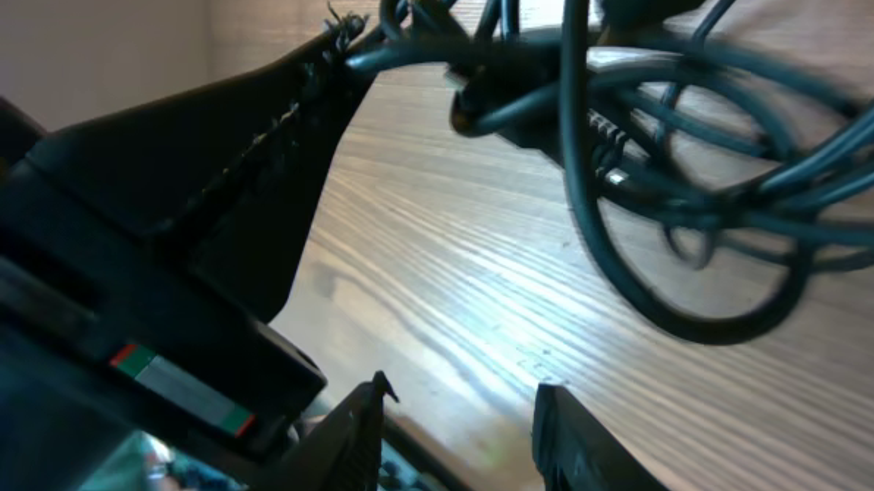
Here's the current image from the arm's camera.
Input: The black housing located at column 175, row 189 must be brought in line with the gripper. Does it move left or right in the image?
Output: right
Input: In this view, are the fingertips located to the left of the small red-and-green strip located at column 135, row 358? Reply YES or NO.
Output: NO
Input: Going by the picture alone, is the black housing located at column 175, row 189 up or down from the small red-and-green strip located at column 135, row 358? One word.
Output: up
